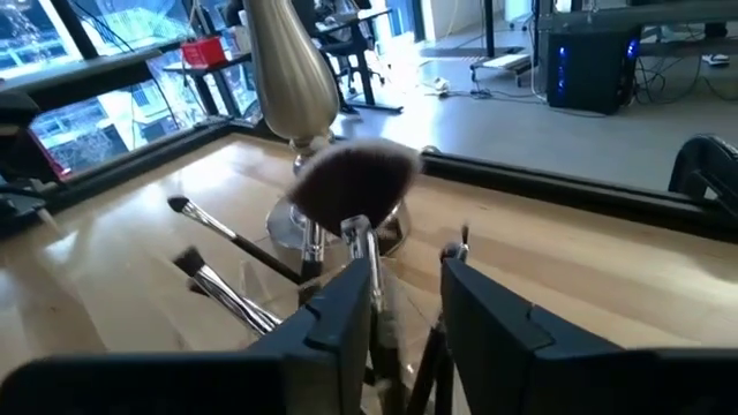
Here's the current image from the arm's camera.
- Checking: how far is the black frame rail near [554, 189] from my camera right now? A rough figure will do.
- about 32 centimeters
- Must the jaws be moved left so they line up with the black frame rail near [554, 189]?
- no
